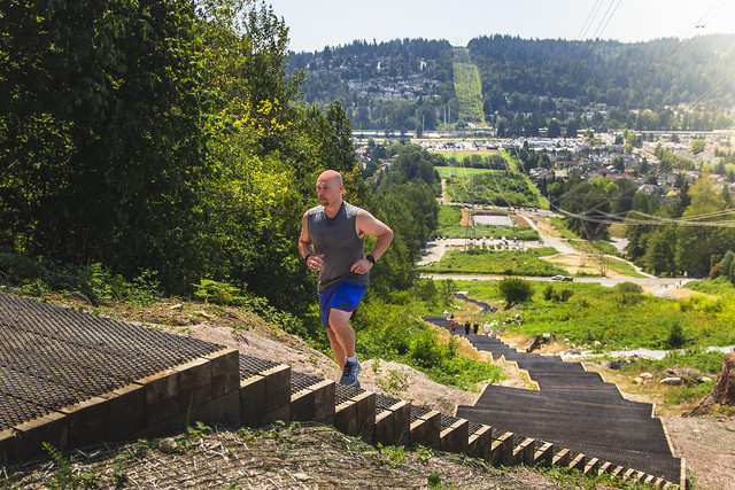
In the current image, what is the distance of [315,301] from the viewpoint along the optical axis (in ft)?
61.6

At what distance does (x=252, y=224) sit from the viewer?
58.0ft

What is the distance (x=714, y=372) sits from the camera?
61.5ft

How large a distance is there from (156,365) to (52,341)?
94 centimetres

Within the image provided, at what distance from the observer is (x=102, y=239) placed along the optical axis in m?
10.8

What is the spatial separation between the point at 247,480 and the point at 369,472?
956mm

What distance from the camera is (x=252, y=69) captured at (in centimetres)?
3078

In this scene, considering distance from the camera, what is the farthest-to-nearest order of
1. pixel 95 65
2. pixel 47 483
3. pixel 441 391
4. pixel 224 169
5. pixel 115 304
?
pixel 224 169 > pixel 441 391 > pixel 95 65 > pixel 115 304 > pixel 47 483

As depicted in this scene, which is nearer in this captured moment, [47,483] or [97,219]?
[47,483]

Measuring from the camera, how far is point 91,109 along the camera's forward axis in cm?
1004

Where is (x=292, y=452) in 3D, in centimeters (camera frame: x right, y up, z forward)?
(-47, -130, 423)

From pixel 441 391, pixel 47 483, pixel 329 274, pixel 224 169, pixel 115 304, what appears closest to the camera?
pixel 47 483

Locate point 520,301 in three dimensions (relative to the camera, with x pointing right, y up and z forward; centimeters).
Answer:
(1195, -439, 5269)

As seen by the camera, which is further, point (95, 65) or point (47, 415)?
point (95, 65)

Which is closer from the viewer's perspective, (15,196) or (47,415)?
(47,415)

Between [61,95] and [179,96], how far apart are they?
6.55 ft

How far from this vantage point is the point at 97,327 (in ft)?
16.3

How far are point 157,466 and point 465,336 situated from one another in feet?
85.5

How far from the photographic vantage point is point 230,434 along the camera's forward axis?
13.8ft

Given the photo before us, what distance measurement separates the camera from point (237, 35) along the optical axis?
2812 centimetres

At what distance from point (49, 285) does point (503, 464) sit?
547 centimetres

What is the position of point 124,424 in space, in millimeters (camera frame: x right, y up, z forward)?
(-1374, -1014, 3824)

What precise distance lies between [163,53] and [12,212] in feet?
11.4
